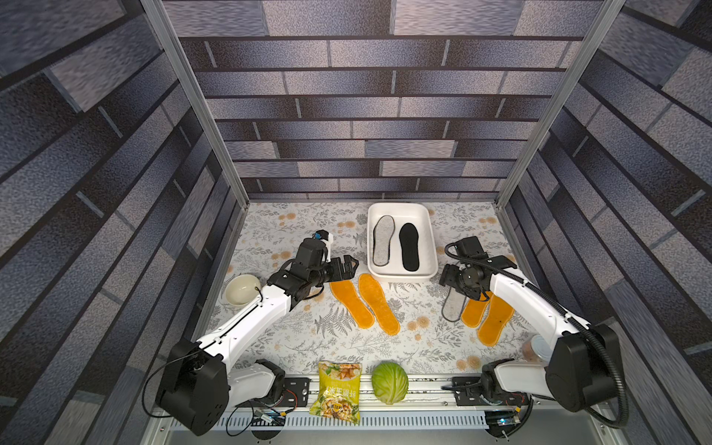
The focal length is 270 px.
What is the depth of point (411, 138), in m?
1.04
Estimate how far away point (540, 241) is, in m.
1.01
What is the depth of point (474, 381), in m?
0.77
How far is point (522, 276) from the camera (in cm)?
56.4
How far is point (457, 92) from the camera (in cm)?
90.9
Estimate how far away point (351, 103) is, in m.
0.94
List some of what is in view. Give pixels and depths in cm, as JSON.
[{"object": "black insole right side", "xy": [410, 248], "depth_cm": 104.6}, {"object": "green cabbage", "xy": [389, 382], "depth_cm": 70.4}, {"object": "green yellow snack bag", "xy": [339, 382], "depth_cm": 73.1}]
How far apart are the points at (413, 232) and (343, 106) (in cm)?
55.0
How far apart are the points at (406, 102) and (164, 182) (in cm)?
80.1
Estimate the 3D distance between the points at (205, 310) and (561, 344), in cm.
103.5
